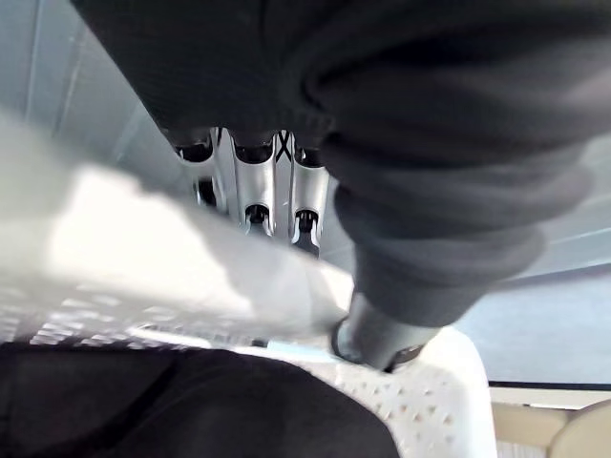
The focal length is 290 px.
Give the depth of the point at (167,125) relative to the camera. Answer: Depth: 89 mm.
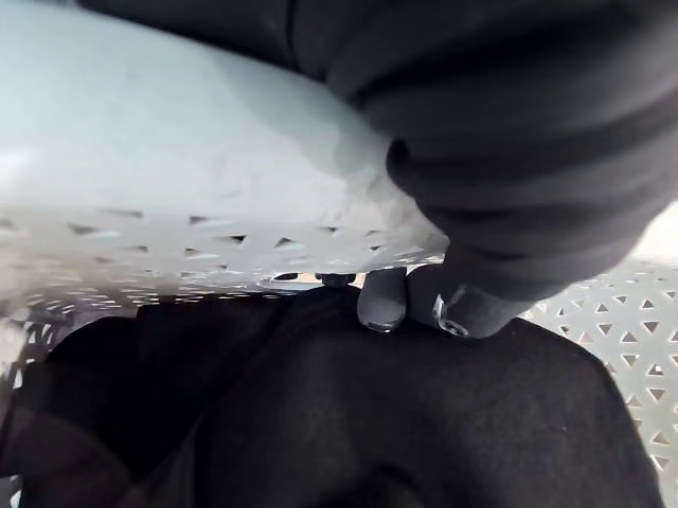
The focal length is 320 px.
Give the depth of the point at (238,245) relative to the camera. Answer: Depth: 86 mm.
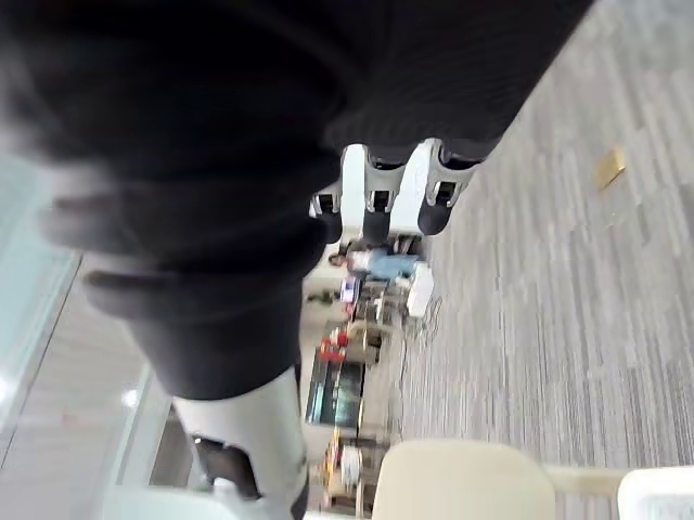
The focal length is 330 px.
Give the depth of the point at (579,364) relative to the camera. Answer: Depth: 1101 mm.
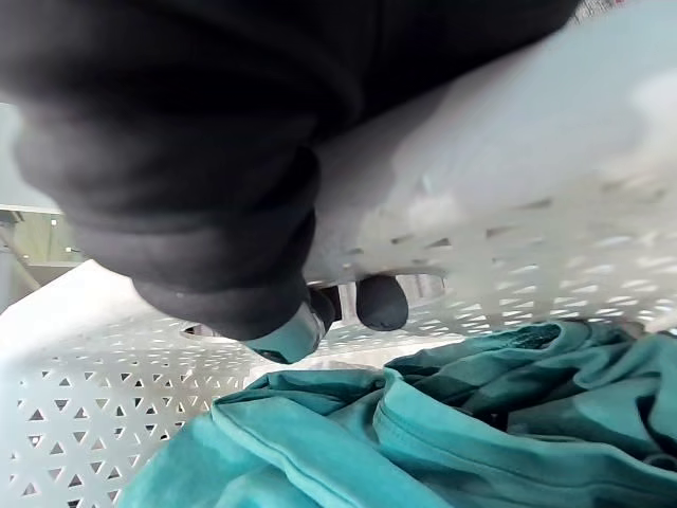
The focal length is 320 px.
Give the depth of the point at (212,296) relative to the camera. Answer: Depth: 72 mm.
